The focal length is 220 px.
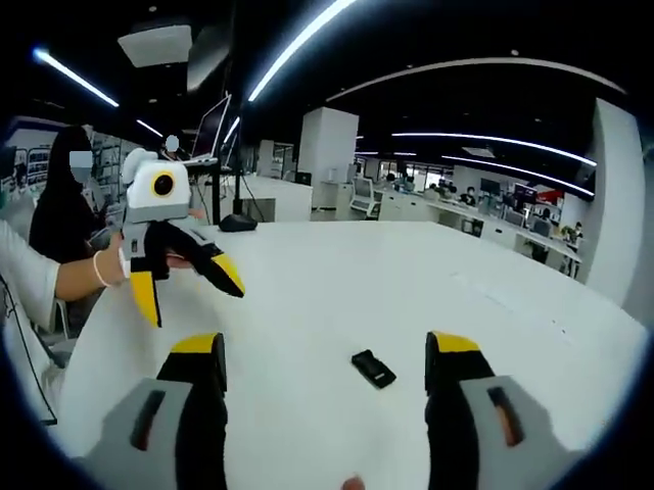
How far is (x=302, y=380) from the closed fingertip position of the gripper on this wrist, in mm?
61

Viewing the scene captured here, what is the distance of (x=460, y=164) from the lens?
4.324 m

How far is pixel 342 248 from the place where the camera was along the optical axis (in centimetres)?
45.1

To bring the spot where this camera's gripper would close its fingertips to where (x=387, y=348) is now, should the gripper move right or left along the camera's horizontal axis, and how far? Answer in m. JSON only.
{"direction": "right", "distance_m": 0.048}

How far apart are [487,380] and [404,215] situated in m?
2.856

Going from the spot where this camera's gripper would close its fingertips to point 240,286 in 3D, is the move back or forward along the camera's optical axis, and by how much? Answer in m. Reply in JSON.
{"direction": "forward", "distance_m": 0.041}

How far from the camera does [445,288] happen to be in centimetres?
31.2

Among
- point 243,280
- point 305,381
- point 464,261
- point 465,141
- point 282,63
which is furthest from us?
point 465,141

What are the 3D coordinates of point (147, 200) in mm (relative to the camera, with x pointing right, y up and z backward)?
(-181, 45, -161)

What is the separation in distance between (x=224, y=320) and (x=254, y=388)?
92 millimetres

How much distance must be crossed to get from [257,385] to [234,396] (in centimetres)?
2.1

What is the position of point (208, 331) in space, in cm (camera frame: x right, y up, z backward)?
(-11.5, -8.5, -17.9)

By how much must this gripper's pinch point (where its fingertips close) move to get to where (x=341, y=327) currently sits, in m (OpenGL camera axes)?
(0.005, -0.031, -0.087)

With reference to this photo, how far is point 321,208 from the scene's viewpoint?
4.699 meters

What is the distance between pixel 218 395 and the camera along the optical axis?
0.065 m

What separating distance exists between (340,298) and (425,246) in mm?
366

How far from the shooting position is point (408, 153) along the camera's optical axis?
4.959m

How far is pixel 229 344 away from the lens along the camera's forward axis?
0.169m

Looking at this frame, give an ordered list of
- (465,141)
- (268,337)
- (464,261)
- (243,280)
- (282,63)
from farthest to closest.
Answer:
(465,141) → (282,63) → (464,261) → (243,280) → (268,337)

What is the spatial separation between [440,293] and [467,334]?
101mm

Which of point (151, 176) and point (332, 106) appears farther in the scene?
point (332, 106)

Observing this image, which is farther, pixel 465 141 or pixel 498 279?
pixel 465 141

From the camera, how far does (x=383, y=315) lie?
237mm

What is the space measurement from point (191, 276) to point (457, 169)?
18.698ft

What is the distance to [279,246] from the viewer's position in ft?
1.392

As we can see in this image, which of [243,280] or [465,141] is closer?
[243,280]

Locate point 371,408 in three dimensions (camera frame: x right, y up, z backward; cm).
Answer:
(3.3, -11.9, -12.2)
